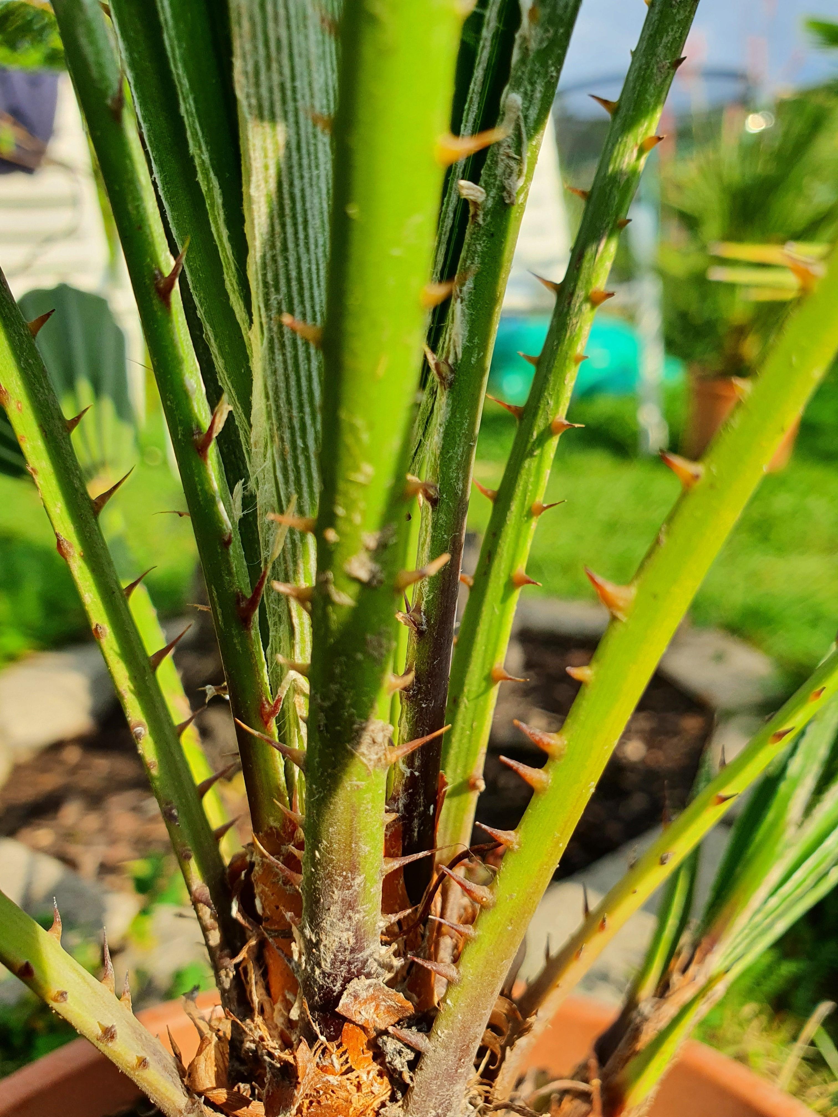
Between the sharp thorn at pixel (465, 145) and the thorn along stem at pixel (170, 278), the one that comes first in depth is the sharp thorn.
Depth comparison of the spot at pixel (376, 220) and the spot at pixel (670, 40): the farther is the spot at pixel (670, 40).
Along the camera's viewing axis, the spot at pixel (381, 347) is 20.1cm out.
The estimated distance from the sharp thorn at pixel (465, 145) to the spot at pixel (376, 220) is 1.9cm.
